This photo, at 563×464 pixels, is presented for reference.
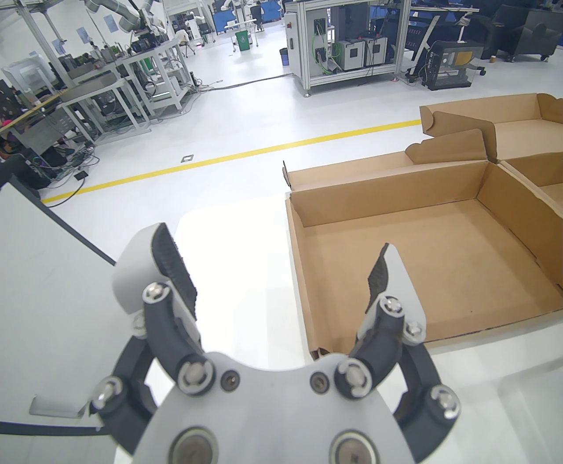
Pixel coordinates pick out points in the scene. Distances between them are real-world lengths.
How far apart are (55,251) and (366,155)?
6.029 feet

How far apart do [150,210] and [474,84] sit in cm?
376.4

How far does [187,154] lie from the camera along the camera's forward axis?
7.268 ft

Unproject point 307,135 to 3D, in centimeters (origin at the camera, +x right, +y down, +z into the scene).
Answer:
(31.4, -95.3, 201.0)

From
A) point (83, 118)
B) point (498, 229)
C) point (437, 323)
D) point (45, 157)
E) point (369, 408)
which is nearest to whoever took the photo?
point (369, 408)

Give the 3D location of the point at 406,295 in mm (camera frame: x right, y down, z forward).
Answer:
(58, 26, 91)

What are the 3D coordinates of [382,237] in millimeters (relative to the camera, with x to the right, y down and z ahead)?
(164, 4, 318)

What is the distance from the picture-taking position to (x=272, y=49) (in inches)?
174.03

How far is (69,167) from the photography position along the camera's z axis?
2.659 m

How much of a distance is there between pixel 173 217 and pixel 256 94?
8.172 ft

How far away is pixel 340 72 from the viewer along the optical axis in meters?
2.544

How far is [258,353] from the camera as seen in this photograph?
25.3cm

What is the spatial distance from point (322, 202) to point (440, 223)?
184 millimetres

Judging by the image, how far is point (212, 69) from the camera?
4.348 m

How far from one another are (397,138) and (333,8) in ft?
6.588

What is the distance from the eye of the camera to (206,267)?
1.142ft

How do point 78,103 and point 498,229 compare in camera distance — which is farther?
point 78,103

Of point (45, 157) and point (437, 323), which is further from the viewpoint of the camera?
point (45, 157)

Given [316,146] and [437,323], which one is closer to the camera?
[437,323]

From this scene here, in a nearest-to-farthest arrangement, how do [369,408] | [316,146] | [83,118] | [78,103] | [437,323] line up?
[369,408] → [437,323] → [316,146] → [78,103] → [83,118]

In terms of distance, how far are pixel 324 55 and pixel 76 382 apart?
333.9 centimetres

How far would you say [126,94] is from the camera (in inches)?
110.06

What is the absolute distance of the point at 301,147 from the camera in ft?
6.217
